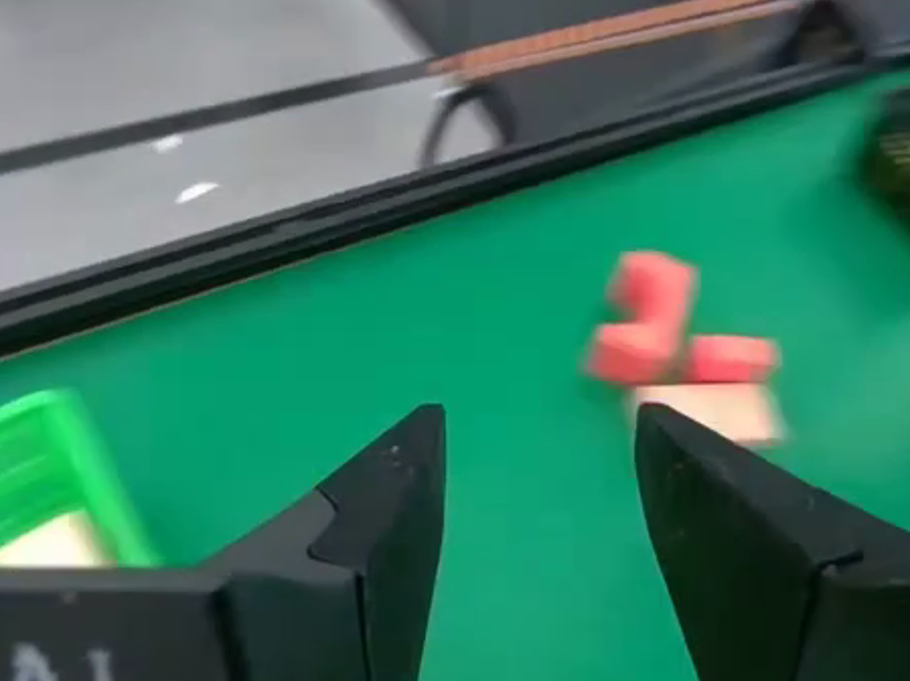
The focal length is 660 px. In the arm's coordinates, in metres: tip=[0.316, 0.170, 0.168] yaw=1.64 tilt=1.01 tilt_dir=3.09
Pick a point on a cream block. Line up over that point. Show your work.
Cream block: pixel (45, 540)
Going straight down, the gripper lands at: (421, 655)
Offset right in the image ≈ -0.133 m
Offset up in the image ≈ 0.025 m
Image right, in the arm's axes = (cos(yaw), sin(yaw)) = (cos(1.64), sin(1.64)) = (-0.069, 0.998)
Image up, in the arm's axes = (-sin(yaw), cos(yaw)) = (-0.998, -0.069)
Move = offset right × image right + offset up × image up = -0.133 × (-0.069, 0.998) + 0.025 × (-0.998, -0.069) = (-0.016, -0.134) m
New position = tip + move = (0.316, 0.170) + (-0.016, -0.134) = (0.300, 0.036) m
Length of the move = √((-0.016)² + (-0.134)²) = 0.135 m
Already lined up (within 0.02 m)? 0.135 ≥ 0.02, so no
